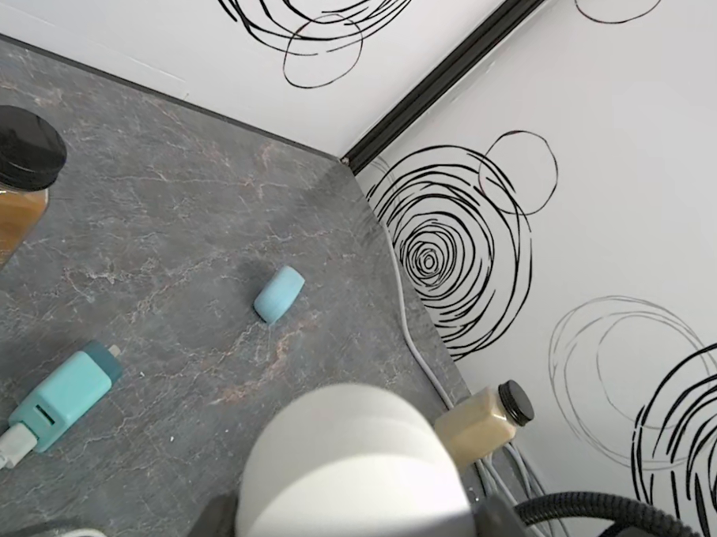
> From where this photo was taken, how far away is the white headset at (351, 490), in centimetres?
8.5 centimetres
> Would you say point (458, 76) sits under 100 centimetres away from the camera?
Yes
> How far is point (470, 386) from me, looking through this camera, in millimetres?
811 millimetres
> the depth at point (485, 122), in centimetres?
81.0 centimetres
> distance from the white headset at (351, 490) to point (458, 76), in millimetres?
817 millimetres
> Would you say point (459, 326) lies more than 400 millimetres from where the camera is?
Yes
